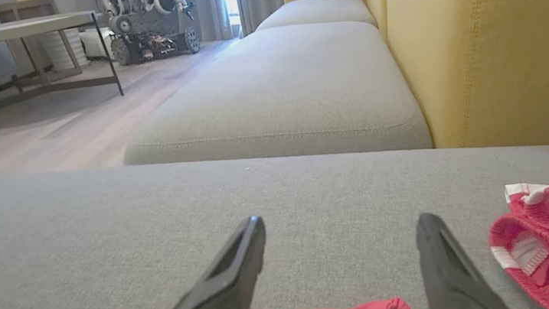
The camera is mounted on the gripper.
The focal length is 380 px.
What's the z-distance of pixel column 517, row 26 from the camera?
Roughly 467 millimeters

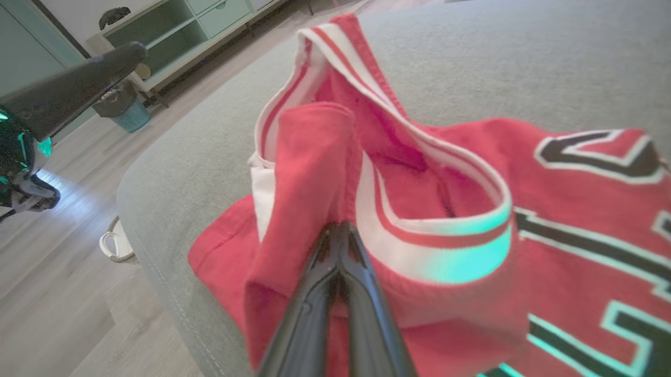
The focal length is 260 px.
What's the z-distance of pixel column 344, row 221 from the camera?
Roughly 100 millimeters

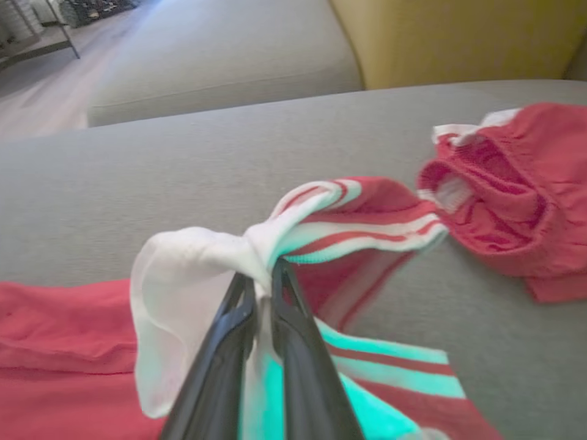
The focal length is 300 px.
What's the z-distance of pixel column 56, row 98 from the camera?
Roughly 1499 millimeters

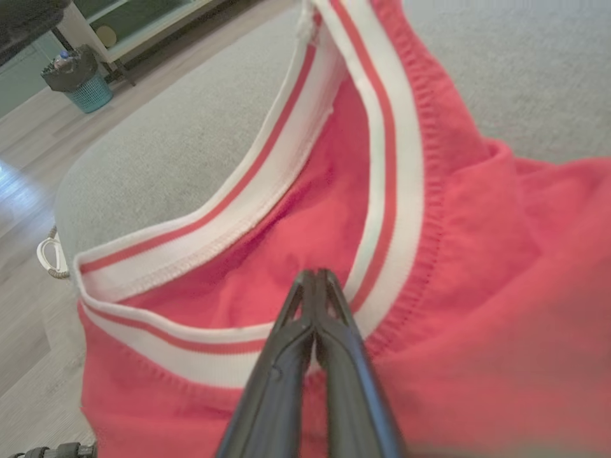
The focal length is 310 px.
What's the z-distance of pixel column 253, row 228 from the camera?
Roughly 129 millimeters

